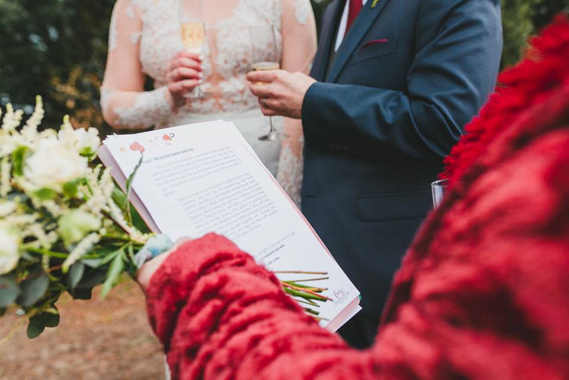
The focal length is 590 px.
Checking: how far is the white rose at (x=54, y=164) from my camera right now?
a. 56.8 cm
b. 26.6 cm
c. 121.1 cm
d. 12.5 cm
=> a
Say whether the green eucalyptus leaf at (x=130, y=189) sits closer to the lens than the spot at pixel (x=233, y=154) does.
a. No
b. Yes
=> b
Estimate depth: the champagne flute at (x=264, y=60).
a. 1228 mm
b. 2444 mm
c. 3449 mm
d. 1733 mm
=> a
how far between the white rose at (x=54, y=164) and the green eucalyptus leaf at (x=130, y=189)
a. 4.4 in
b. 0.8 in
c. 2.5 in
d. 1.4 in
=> a
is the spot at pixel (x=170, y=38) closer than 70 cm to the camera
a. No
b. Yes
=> a
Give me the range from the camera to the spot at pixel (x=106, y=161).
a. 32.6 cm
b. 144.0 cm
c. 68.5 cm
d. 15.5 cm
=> c
